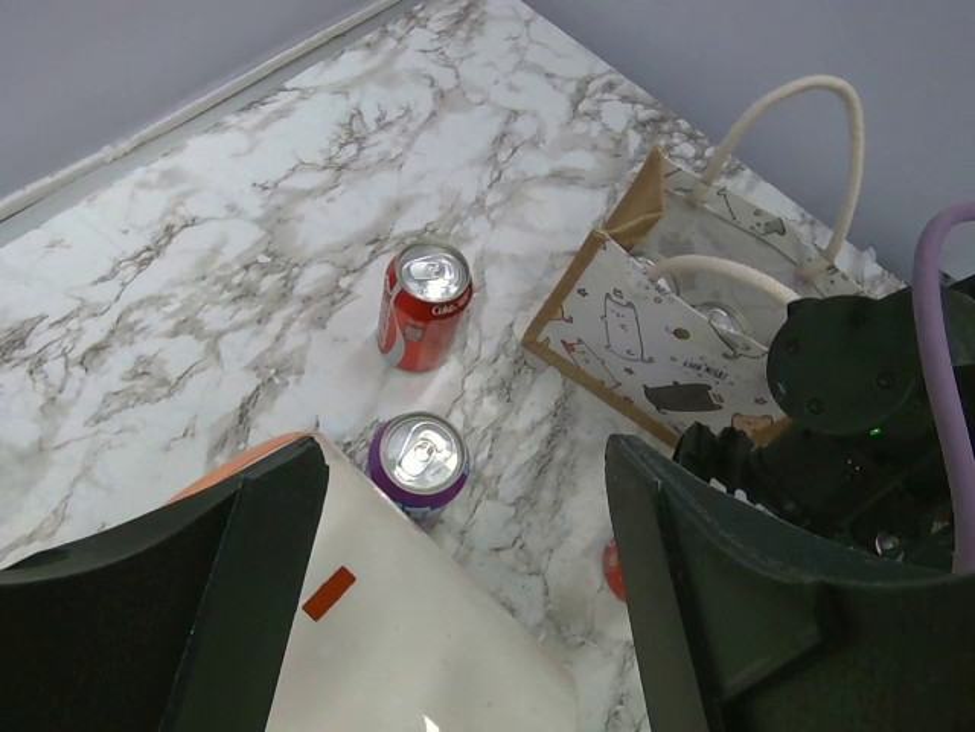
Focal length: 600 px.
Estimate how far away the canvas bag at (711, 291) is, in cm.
45.8
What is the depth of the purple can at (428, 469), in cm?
37.8
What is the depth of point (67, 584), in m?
0.061
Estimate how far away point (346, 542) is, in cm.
22.7
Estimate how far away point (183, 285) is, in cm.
49.8
